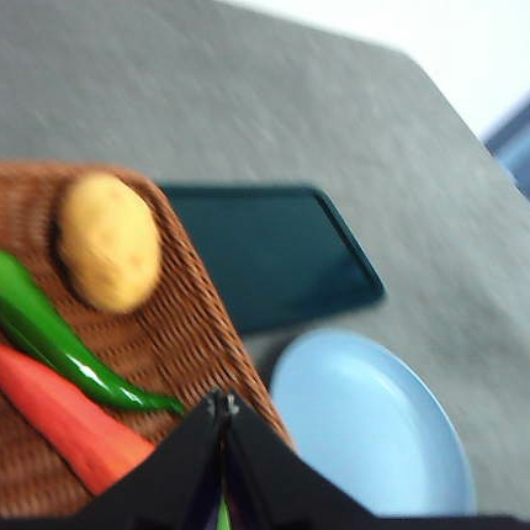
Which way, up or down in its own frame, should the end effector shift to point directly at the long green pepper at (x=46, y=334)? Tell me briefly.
You'd move down.
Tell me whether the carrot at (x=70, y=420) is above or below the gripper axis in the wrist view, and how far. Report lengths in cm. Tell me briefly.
Offset is 10cm down.
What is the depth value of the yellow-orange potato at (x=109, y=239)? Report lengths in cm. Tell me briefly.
That's 35cm.
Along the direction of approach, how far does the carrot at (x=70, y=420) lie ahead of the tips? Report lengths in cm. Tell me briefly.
Roughly 15cm ahead of the tips.
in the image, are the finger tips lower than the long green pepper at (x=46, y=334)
Yes.
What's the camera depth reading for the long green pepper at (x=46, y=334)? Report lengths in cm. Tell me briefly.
The depth is 33cm.
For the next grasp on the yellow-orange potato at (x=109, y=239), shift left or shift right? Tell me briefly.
Confirmed: left.
